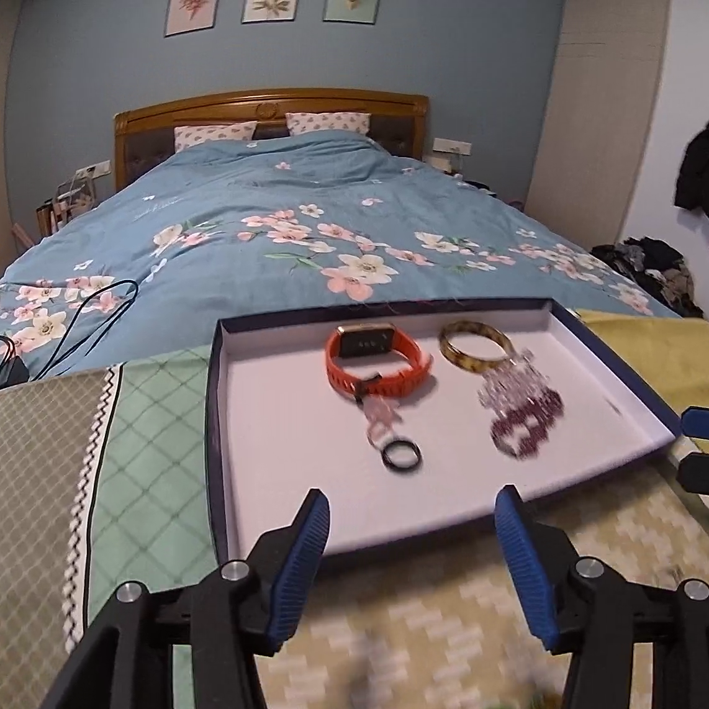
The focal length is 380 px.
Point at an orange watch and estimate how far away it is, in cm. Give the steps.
Pixel: (364, 338)
Endpoints: (326, 369), (425, 353)
Apparent size = sqrt((425 - 326)**2 + (369 - 353)**2) = 100 px
Physical size ~ 7.0 cm
Distance from the camera = focal length * physical size / apparent size = 380 * 7.0 / 100 = 26.6 cm
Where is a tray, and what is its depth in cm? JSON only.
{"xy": [284, 436], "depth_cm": 21.6}
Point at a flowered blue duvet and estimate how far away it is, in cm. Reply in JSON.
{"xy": [229, 229], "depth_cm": 57.9}
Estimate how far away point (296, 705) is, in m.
0.110
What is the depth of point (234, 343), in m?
0.258
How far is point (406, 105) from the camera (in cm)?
173.1
